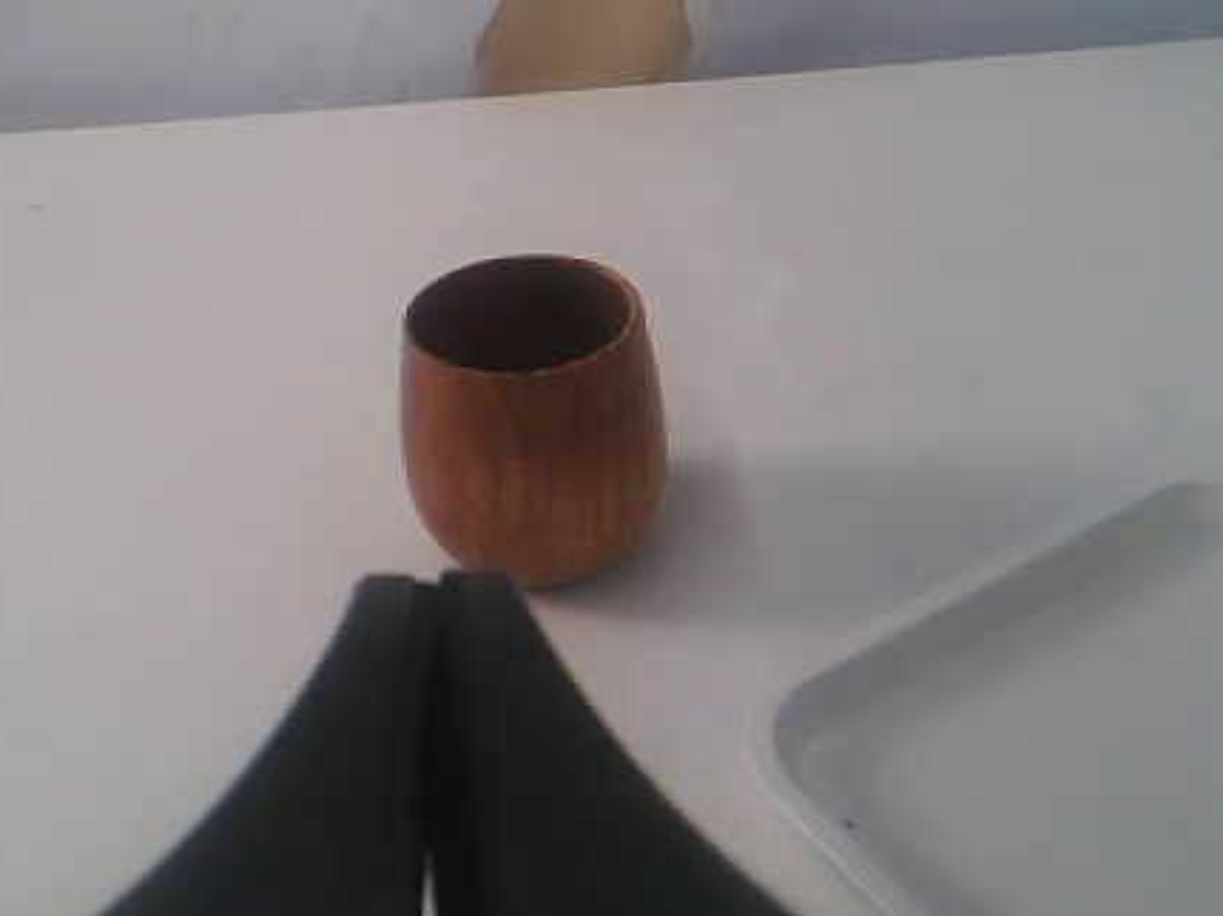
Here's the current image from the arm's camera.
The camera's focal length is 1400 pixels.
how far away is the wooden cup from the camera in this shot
358 mm
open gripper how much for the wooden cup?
72 mm
